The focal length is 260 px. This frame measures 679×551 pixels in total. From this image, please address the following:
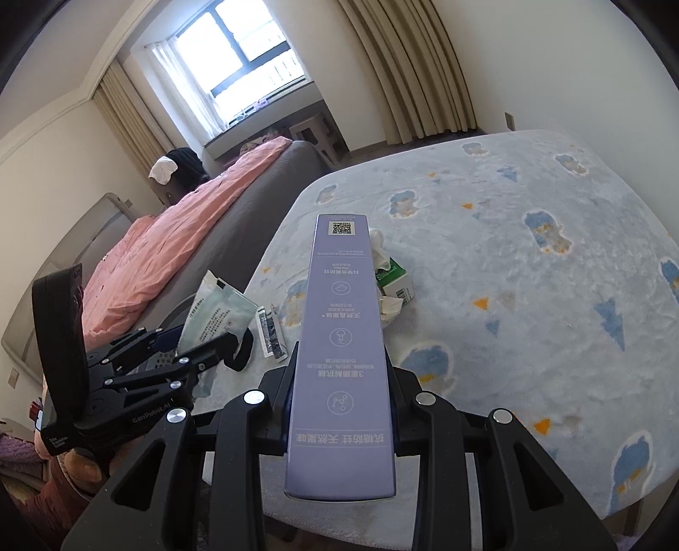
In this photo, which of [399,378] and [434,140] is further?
[434,140]

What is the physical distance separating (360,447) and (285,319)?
27.7cm

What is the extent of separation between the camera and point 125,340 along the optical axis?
0.171 meters

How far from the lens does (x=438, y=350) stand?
8.62 inches

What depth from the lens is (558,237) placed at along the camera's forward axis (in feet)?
0.740

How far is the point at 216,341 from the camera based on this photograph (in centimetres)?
17.0

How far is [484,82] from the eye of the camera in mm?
931

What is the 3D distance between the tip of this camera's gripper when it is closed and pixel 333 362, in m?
0.040

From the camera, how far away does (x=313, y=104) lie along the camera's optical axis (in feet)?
6.127

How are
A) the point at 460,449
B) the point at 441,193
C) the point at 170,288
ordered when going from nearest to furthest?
1. the point at 460,449
2. the point at 441,193
3. the point at 170,288

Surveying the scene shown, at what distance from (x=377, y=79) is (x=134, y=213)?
8.527 feet

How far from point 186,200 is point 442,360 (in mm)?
1413

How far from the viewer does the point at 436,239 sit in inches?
12.41

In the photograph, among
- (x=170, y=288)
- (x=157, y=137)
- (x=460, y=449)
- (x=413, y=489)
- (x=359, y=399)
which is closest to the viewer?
(x=460, y=449)

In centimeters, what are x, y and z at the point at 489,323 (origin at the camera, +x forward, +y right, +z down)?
(21.1, 13.8, 3.7)

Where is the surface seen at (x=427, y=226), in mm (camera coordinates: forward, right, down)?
(341, 120, -80)

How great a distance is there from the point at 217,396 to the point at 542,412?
13.79 inches

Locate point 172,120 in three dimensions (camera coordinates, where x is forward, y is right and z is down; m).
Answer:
(1.825, -1.700, -1.656)

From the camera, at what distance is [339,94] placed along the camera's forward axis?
5.272ft

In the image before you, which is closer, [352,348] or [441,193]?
[352,348]

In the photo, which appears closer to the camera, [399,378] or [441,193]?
[399,378]

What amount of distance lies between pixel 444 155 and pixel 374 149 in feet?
5.386

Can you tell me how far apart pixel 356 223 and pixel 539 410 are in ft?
0.645

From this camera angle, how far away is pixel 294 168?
3.280 feet

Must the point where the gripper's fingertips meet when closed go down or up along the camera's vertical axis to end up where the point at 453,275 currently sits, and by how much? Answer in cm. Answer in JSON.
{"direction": "up", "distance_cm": 4.6}

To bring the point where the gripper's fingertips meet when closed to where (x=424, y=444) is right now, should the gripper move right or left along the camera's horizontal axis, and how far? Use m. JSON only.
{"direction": "right", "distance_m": 0.025}

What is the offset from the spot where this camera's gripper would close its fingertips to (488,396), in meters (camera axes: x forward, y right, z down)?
(0.041, 0.117, 0.053)
